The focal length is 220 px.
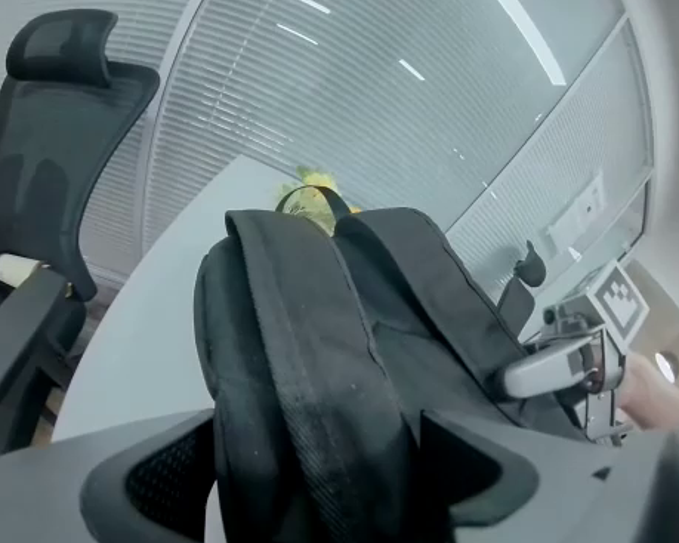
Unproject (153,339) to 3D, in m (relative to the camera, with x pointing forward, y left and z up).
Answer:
(0.134, 0.145, -0.049)

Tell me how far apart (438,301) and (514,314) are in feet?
3.51

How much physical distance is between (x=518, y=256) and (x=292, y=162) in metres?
1.18

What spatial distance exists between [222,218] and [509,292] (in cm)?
106.7

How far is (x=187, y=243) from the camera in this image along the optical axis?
228 millimetres

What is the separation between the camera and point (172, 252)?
0.21 metres

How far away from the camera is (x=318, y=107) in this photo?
0.57 meters

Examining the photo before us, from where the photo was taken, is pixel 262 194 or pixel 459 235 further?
pixel 459 235

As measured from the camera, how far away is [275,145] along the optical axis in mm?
617

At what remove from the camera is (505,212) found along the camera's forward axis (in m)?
0.86

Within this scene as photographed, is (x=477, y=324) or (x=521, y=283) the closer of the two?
(x=477, y=324)

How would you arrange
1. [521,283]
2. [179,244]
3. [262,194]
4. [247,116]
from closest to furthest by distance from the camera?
[179,244]
[262,194]
[247,116]
[521,283]

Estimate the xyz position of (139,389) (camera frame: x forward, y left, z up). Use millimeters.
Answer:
(104, 136, -76)

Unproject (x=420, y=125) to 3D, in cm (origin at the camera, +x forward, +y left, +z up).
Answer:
(63.6, -25.4, 46.0)

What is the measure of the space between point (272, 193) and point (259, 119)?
0.29 m

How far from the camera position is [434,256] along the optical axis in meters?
0.20

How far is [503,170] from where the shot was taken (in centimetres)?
74.5

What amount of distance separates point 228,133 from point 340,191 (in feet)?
1.27

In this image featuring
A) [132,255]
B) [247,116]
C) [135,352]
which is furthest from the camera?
[132,255]

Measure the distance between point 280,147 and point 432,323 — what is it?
0.66m

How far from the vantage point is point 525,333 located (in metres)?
1.76

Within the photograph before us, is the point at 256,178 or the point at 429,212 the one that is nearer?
the point at 256,178

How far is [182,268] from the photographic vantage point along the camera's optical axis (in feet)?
0.65
